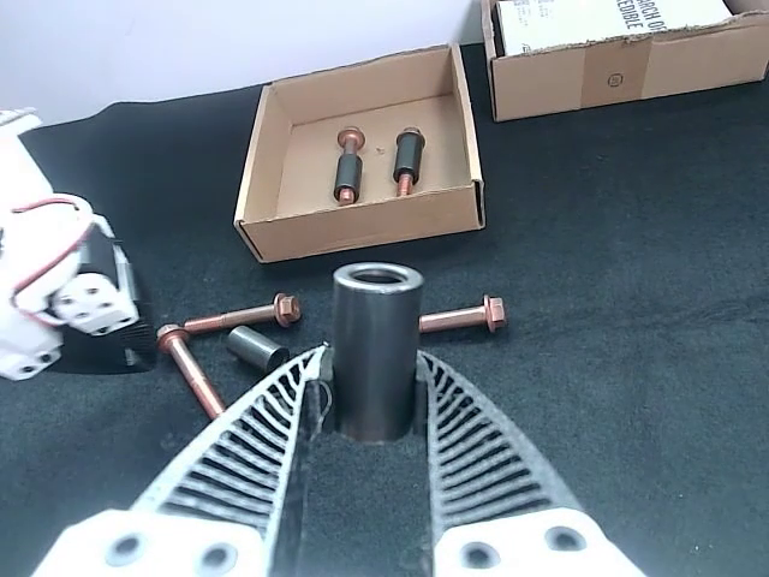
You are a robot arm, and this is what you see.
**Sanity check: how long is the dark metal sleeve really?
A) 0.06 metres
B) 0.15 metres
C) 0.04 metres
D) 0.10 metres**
C)

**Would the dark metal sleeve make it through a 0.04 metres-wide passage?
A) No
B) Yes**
B)

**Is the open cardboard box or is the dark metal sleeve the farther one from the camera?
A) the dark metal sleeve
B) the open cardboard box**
B)

